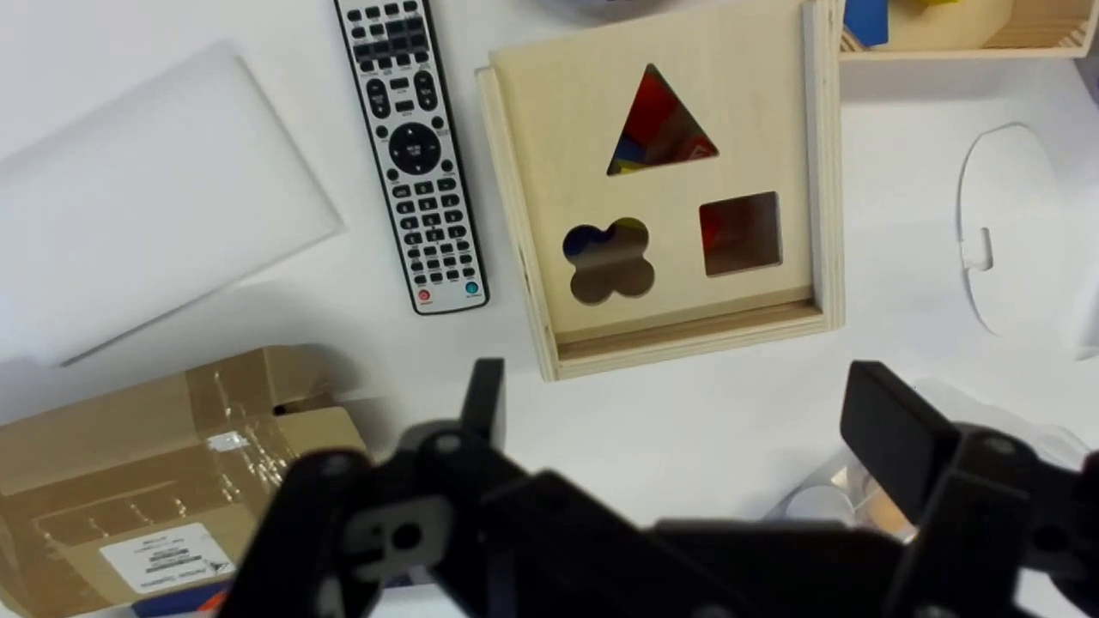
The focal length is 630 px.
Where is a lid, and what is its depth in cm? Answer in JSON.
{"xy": [673, 197], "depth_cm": 27.3}
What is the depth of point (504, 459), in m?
0.111
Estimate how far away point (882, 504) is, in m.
0.448
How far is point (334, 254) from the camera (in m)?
0.413
